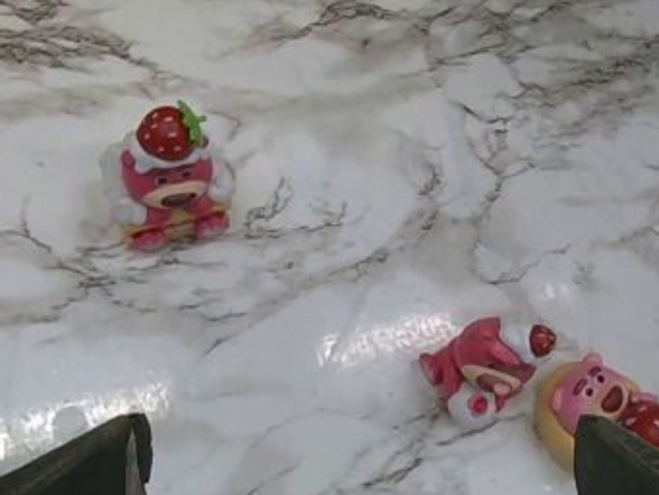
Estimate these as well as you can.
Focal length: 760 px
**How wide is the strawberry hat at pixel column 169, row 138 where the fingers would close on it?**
Roughly 1.2 in

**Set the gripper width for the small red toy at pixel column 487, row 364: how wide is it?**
Roughly 1.4 in

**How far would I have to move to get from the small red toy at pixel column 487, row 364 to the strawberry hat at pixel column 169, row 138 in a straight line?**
Roughly 6.2 in

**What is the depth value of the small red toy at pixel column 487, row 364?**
Roughly 12.7 in

